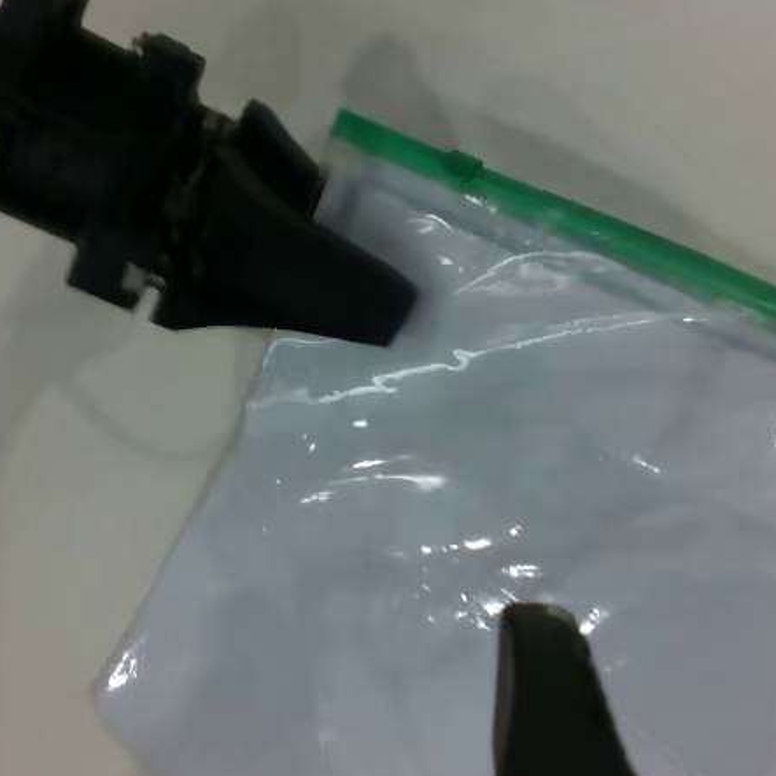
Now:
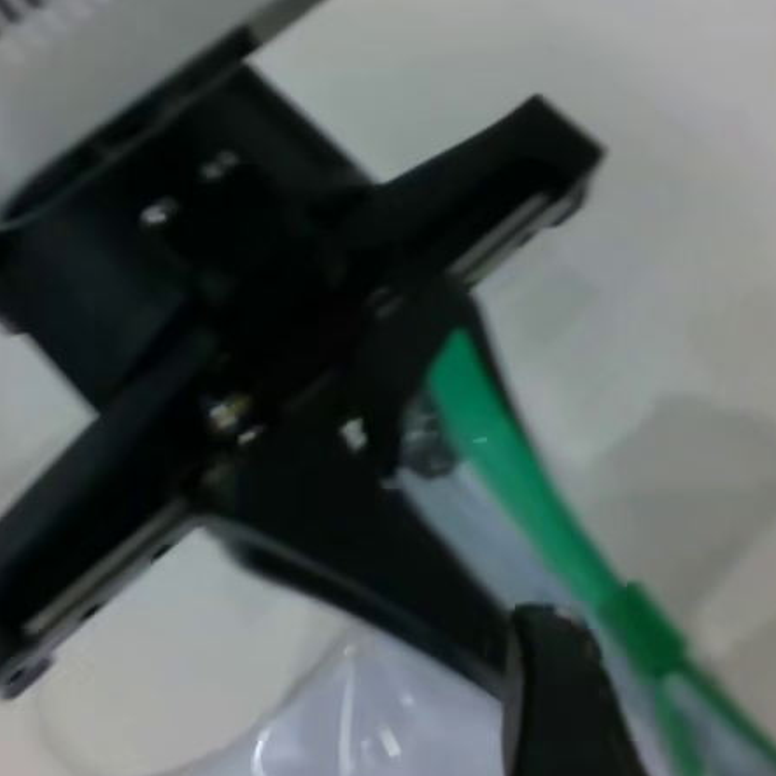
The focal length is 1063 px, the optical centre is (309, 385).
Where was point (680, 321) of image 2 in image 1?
[430, 83]
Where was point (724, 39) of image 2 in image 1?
out of view
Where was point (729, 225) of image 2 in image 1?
[438, 1]
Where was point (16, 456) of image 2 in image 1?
out of view
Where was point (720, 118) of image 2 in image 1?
out of view
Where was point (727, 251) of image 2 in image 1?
[444, 20]
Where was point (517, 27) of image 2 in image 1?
out of view
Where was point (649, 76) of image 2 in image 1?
out of view
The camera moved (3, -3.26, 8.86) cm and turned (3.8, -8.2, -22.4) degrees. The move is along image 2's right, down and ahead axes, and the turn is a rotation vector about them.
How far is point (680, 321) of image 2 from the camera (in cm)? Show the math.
Same point in image 1: (430, 83)
Lens distortion: small
Without the rotation = (430, 83) rotated by (-3.8, 8.2, 22.4) degrees = (677, 247)
Parallax in y = 247 − 321 = -74 px
Pixels from centre = 247 − 385 = -138 px
Depth = (focal length × move down − pixels from centre × move ahead) ÷ parallax = (1063 × (-3.26) − (-138) × 8.86) ÷ (-74) = (-3465.38 − (-1222.68)) ÷ (-74) = -2242.7 ÷ (-74) = 30.3 cm
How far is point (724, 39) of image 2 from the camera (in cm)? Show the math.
Same point in image 1: out of view, so can't triangulate
Depth ≈ 37.6 cm
